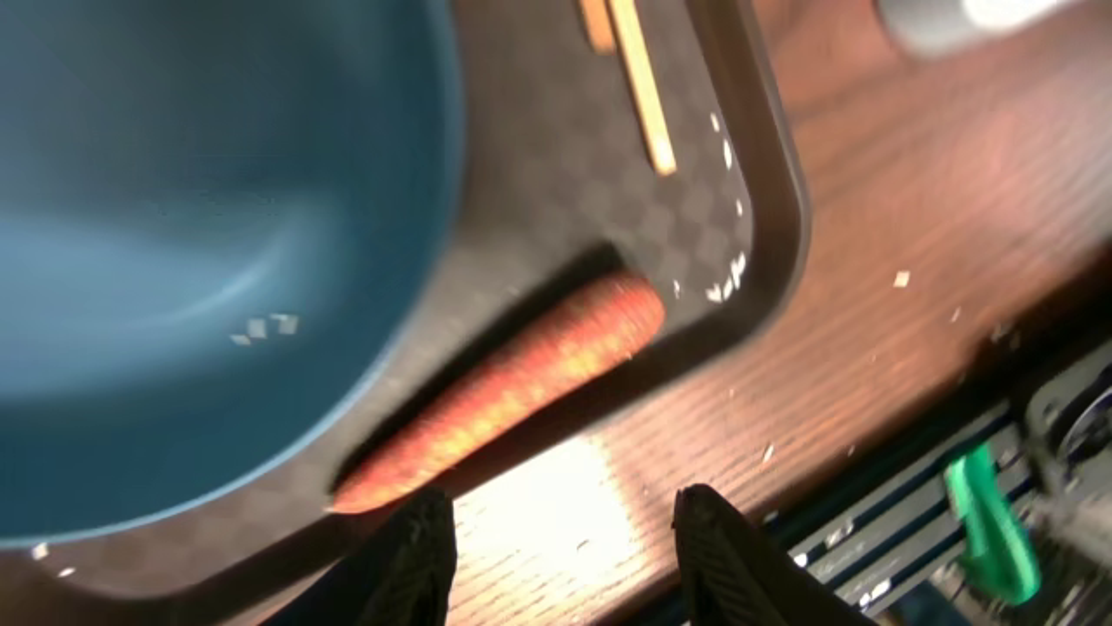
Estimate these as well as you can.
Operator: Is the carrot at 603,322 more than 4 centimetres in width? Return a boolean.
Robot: false
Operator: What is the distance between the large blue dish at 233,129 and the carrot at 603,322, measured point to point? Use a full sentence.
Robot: A string stretched from the large blue dish at 233,129 to the carrot at 603,322 would measure 12.5 centimetres.
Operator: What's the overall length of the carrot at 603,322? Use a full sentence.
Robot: The longest side of the carrot at 603,322 is approximately 12.6 centimetres.
